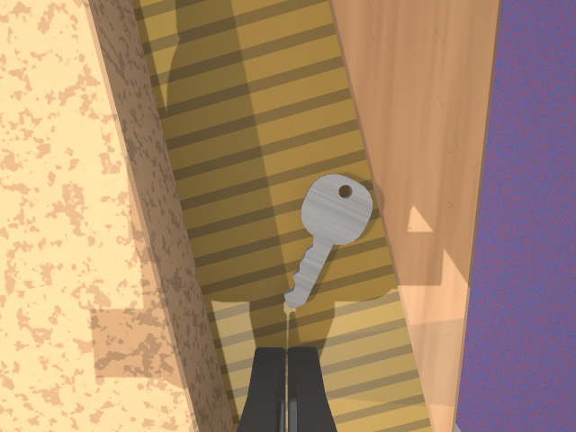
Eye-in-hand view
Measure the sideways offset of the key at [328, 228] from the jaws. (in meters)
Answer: Measured left/right from the fingertips, the key at [328, 228] sits 0.012 meters right.
